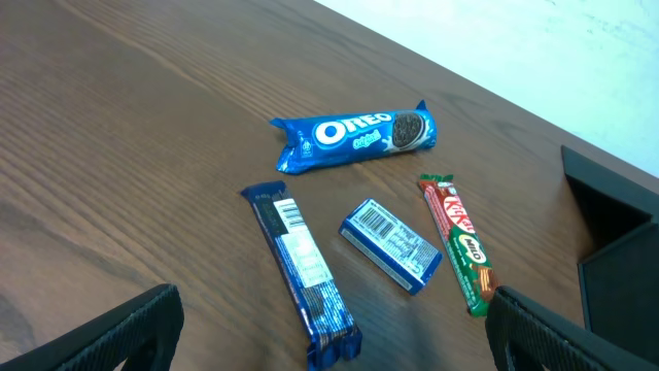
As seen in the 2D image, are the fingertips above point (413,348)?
Yes

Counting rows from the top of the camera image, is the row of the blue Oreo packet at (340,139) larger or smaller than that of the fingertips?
Smaller

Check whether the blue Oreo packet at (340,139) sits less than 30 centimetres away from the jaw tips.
Yes

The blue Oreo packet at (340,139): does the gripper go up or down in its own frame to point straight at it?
Down

